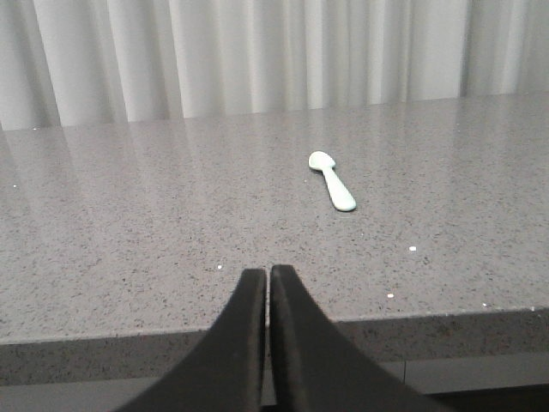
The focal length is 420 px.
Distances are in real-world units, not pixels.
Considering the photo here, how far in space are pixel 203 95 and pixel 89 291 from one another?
24.59 inches

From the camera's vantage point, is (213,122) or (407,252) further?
(213,122)

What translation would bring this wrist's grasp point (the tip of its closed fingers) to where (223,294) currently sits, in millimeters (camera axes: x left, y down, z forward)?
(30, 49, 198)

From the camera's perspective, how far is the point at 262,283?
10.6cm

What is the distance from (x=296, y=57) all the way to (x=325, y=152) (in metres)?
0.357

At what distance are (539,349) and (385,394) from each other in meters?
0.303

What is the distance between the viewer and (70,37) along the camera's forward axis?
2.807 ft

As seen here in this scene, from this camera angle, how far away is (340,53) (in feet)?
2.891

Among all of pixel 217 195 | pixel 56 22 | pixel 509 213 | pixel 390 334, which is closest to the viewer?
pixel 390 334

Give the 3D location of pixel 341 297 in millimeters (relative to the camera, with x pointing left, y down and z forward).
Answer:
(-56, 78, 306)

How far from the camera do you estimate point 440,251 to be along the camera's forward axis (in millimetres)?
352

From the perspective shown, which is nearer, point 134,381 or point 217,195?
point 134,381

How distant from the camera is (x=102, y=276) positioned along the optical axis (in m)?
0.355

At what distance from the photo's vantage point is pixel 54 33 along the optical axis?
837 millimetres

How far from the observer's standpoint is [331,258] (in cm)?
35.3

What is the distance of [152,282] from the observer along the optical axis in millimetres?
342

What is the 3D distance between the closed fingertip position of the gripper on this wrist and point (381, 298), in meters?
0.205

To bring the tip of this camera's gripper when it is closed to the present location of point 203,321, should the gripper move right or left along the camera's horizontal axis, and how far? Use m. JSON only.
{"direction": "left", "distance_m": 0.041}

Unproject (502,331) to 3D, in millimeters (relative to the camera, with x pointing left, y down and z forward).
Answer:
(-161, 96, 290)

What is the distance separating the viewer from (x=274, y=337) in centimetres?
10.7

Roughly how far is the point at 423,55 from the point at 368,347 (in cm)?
74.0

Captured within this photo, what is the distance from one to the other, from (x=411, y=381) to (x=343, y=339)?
0.895 feet

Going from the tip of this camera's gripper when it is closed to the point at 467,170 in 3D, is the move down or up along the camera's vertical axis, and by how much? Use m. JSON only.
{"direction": "up", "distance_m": 0.052}

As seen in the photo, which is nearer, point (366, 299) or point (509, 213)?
point (366, 299)

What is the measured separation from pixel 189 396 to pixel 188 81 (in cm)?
85.3

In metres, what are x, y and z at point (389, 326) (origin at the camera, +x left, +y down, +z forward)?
(-0.085, 0.092, 0.287)

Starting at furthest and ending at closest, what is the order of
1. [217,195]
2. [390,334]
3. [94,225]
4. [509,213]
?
1. [217,195]
2. [94,225]
3. [509,213]
4. [390,334]
